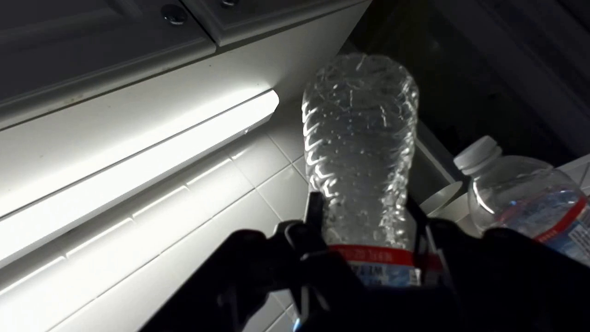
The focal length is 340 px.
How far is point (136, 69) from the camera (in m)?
0.406
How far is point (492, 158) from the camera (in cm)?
23.2
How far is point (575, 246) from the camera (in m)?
0.200
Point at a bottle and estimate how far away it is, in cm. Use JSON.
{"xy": [359, 139], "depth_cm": 14.3}
